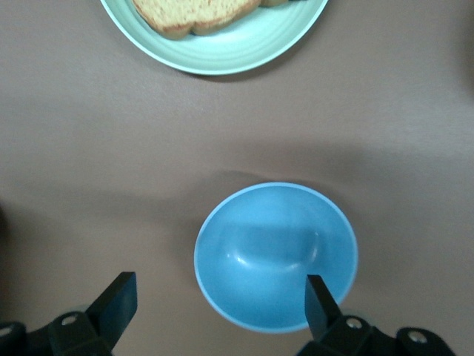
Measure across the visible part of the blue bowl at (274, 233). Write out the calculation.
Real span: about 13.5 cm
Edges: (210, 303), (339, 209)
Span in pixels = sqrt((339 - 210)^2 + (303 - 209)^2) = 160 px
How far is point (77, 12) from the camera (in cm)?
25.3
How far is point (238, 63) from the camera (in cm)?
24.3
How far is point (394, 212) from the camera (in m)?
0.282
